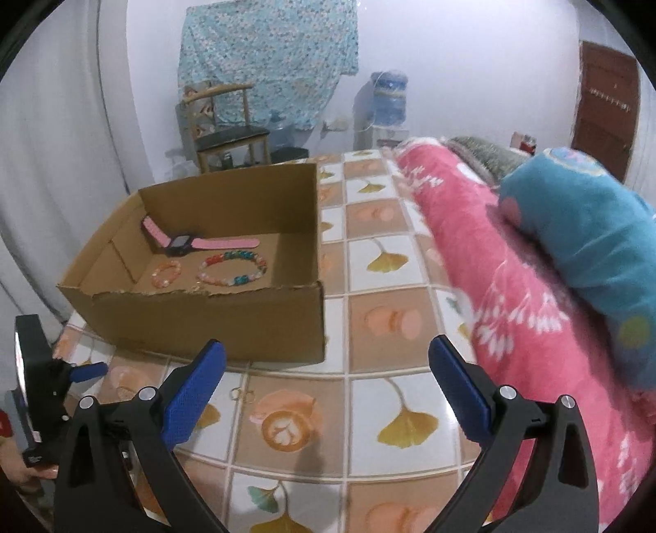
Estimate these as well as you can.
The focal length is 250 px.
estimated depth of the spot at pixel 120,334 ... 210 mm
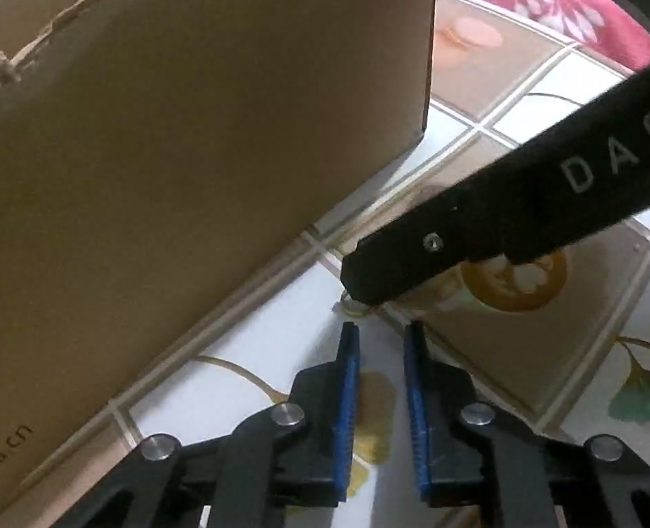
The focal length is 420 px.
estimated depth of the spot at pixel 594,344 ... 119 mm
